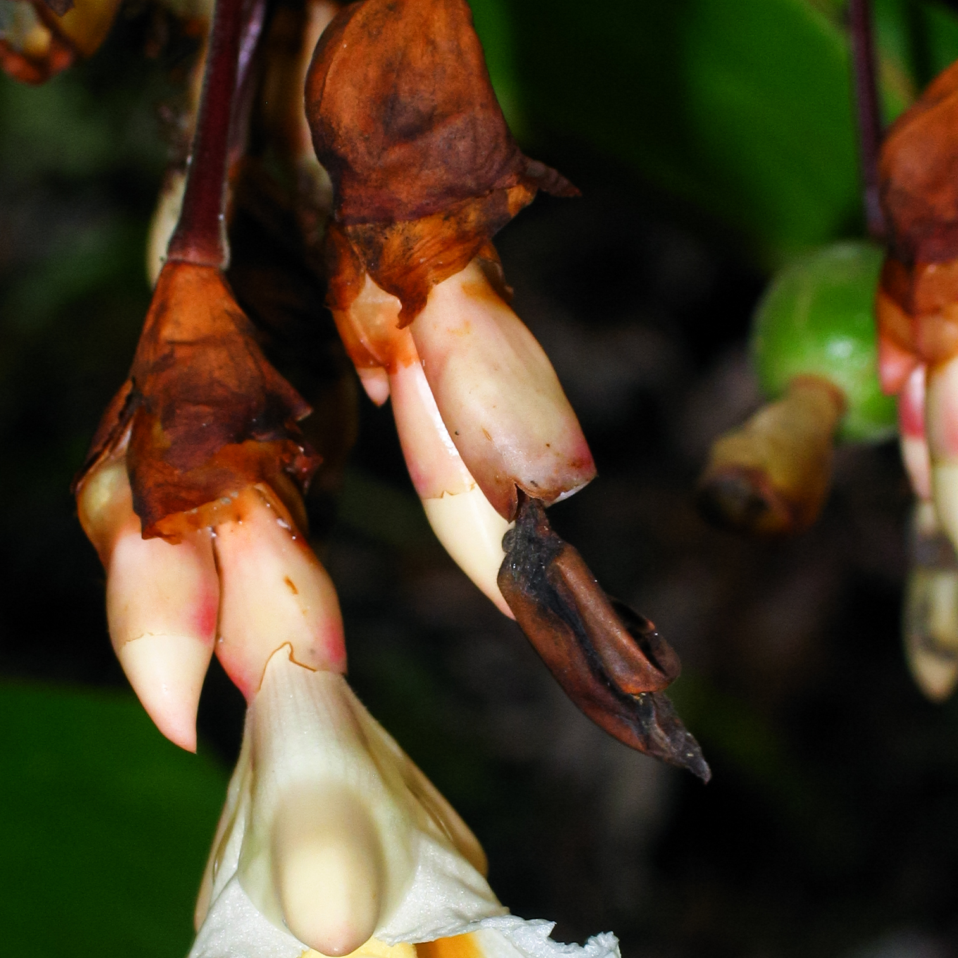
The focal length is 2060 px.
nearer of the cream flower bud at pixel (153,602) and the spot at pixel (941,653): The cream flower bud at pixel (153,602)
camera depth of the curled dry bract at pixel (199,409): 12.3 centimeters
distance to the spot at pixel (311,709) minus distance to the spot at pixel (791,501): -3.4 centimeters
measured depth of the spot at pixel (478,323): 12.6 centimeters
